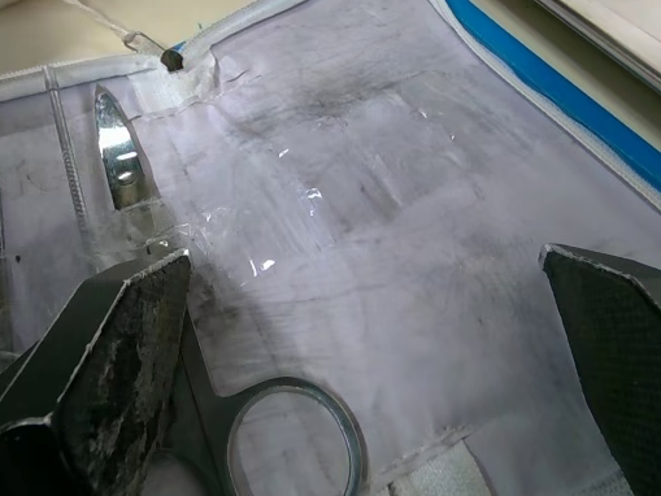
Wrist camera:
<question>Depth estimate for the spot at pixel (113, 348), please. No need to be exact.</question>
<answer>Roughly 7 cm</answer>
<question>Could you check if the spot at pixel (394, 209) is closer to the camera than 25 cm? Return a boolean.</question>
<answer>True</answer>
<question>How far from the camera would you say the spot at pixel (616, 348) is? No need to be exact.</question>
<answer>Roughly 8 cm</answer>
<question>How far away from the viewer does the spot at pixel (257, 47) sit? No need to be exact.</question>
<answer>Roughly 16 cm</answer>
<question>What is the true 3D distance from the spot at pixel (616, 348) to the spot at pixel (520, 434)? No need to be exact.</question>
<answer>Roughly 2 cm</answer>
